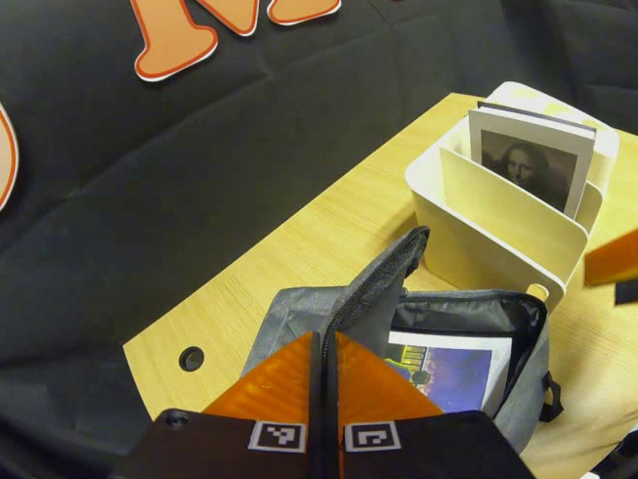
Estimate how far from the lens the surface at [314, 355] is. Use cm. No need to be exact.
12 centimetres
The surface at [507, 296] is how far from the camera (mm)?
308 millimetres
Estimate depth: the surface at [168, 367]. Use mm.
482 millimetres
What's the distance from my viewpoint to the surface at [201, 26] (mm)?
303 millimetres
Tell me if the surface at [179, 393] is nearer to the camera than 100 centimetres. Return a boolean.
true
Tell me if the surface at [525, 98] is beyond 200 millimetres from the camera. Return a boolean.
true
